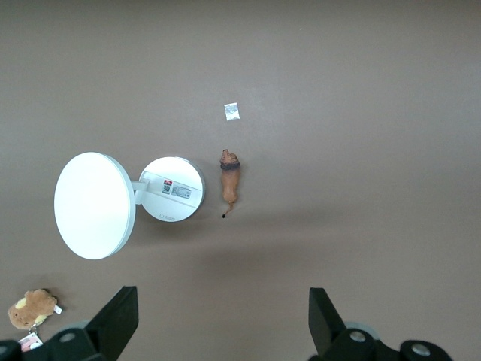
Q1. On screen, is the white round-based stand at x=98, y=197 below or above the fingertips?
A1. In the picture, the white round-based stand at x=98, y=197 is above the fingertips.

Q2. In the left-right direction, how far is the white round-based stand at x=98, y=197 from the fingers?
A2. Roughly 144 mm to the left.

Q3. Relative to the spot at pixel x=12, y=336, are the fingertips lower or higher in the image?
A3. In the image, the fingertips appear higher than the spot at pixel x=12, y=336.

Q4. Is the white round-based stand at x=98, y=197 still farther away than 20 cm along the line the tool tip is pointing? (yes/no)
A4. No.

